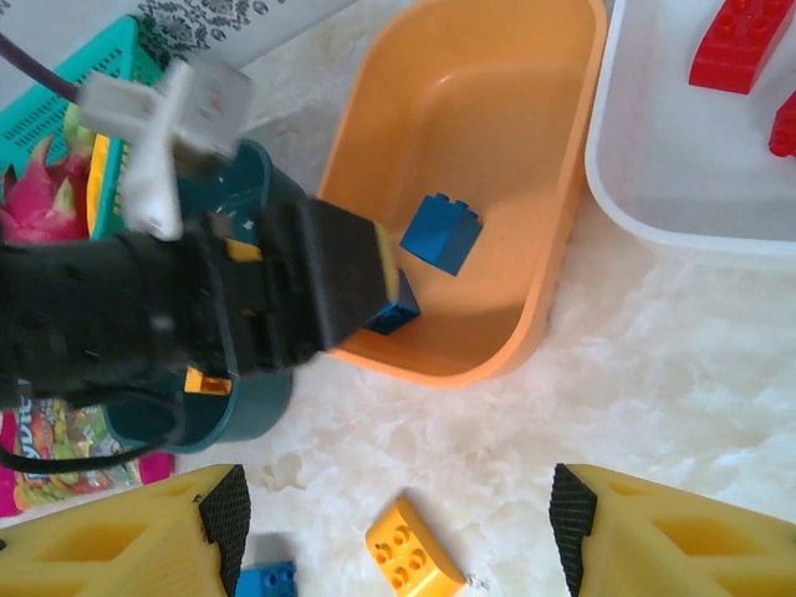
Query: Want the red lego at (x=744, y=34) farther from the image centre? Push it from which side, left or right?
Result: left
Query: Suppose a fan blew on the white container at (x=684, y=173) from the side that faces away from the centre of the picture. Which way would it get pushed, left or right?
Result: left
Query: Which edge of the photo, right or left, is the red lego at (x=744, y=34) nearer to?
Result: right
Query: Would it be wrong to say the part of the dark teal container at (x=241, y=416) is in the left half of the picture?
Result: no
